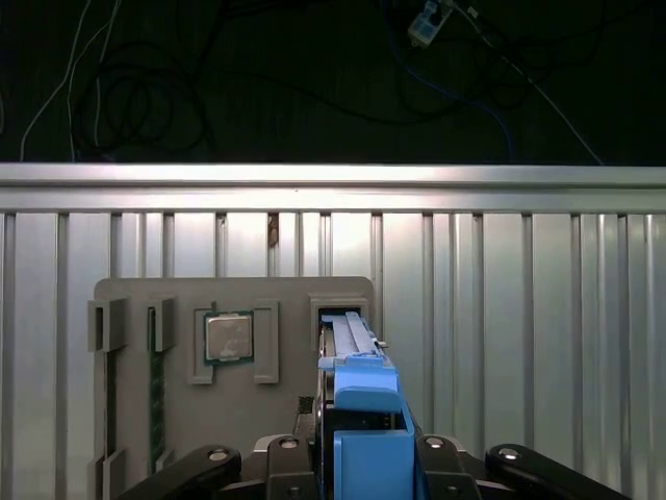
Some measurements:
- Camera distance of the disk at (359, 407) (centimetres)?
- Somewhere near 11.8 cm.
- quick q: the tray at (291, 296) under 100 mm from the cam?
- No.
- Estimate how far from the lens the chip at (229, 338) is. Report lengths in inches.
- 11.7 in or so.
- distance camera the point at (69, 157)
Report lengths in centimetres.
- Somewhere near 115.1 cm.
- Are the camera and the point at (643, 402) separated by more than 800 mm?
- No.
